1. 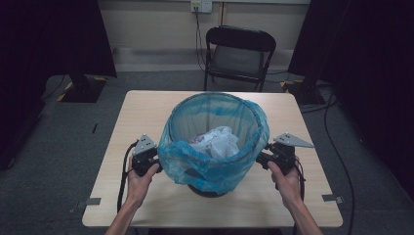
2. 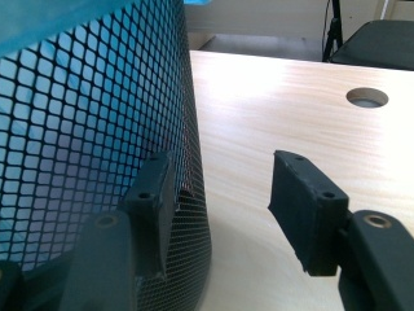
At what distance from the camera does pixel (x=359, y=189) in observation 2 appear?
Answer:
10.8 inches
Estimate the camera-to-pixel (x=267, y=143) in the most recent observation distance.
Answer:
13.4 inches
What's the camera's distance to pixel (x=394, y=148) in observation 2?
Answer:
12.1 inches
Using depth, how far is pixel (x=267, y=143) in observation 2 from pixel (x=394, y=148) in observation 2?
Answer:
5.3 inches
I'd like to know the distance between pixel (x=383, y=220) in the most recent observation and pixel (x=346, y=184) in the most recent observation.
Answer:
9.2 inches
